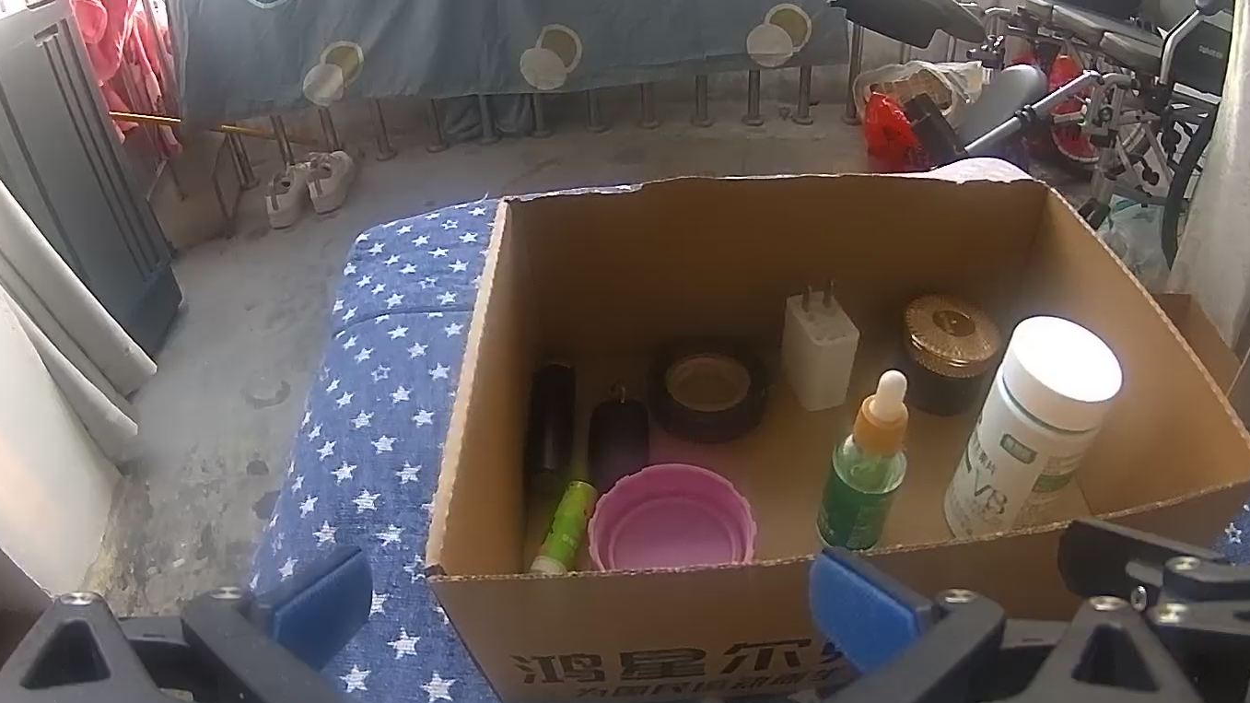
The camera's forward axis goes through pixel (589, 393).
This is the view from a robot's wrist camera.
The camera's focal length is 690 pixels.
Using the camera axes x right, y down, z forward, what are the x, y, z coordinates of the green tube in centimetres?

-0.9, 6.8, 33.6

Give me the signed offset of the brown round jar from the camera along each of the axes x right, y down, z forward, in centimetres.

20.3, -2.0, 35.2

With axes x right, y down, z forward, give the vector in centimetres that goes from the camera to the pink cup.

4.3, 6.7, 33.9

